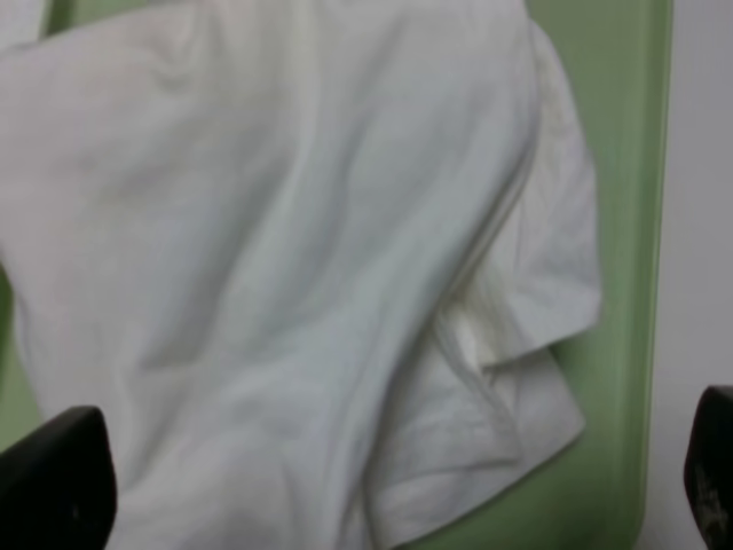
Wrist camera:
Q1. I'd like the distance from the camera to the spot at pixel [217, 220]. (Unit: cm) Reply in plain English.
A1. 26.5 centimeters or so.

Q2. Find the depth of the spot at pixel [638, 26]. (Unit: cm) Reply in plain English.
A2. Somewhere near 33.5 centimeters.

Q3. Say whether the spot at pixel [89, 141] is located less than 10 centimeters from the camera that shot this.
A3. nope

